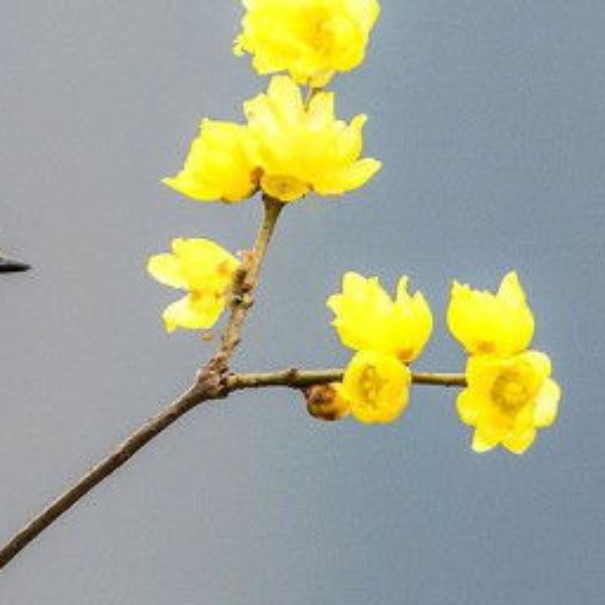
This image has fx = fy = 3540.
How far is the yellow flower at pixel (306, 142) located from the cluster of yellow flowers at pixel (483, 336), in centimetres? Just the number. 4.2
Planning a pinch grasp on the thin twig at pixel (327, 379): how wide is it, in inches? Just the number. 0.1
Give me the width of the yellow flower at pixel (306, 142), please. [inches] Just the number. 0.9
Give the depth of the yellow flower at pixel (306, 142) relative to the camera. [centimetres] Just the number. 56.2
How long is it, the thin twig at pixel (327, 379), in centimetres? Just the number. 3.7
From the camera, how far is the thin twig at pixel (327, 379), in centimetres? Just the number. 54.9
